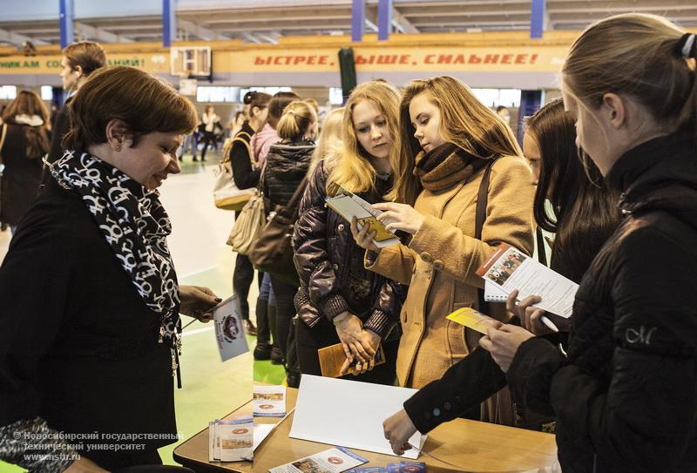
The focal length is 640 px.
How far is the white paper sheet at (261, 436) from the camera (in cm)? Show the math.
Edge pixels: (274, 424), (253, 448)
True size ≈ 9.0 cm
Apparent size = √((274 - 253)² + (448 - 424)²) = 32 px
Depth = focal length · true size / apparent size = 640 · 9.0 / 32 = 180.0 cm
